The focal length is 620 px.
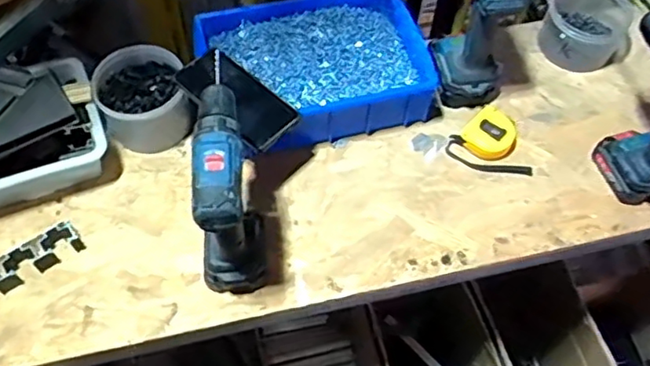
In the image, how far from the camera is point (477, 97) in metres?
0.863

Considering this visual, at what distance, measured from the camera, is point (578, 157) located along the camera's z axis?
849 mm

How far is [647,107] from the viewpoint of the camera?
897 mm

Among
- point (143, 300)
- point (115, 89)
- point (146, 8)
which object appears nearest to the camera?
point (143, 300)

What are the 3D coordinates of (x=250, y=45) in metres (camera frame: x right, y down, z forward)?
(-0.101, -0.187, 0.842)

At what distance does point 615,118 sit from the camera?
0.884m

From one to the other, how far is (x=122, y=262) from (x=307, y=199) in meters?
0.241

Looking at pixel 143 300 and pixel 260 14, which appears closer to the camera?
pixel 143 300

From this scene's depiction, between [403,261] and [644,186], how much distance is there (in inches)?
12.68

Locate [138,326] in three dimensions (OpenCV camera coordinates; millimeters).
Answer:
(-214, 165, 712)

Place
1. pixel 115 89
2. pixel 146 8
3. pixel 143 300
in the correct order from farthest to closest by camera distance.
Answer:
1. pixel 146 8
2. pixel 115 89
3. pixel 143 300

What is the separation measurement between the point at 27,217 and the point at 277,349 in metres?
0.642

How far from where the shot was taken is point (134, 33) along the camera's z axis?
0.987 meters

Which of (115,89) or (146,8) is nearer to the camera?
(115,89)

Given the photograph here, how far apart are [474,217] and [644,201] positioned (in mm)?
219

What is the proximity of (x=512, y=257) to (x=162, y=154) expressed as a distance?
0.475 meters

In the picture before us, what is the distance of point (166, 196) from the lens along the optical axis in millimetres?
801

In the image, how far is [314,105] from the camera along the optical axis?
0.777 meters

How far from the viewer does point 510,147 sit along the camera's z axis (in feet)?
2.706

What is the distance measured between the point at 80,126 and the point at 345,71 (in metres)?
0.347

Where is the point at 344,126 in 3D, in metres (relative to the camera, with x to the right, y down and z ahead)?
(0.026, -0.076, 0.831)

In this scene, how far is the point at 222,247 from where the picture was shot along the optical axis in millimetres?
674

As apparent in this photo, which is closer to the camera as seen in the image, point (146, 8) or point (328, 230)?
point (328, 230)
